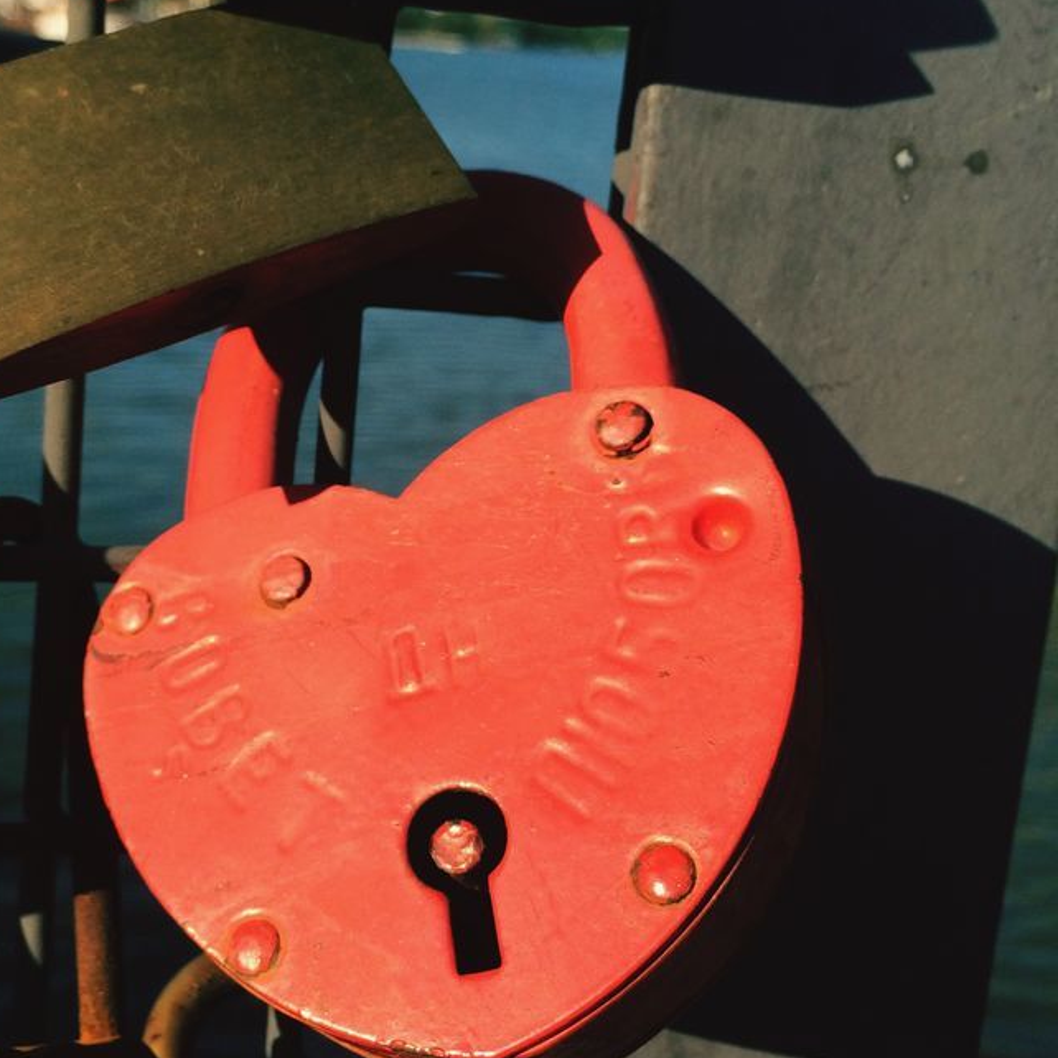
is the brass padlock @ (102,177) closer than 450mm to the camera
yes
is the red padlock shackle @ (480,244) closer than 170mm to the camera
no
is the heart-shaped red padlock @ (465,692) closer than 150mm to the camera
no
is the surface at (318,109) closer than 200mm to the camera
no
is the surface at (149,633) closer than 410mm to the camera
yes
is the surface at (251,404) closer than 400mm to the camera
yes
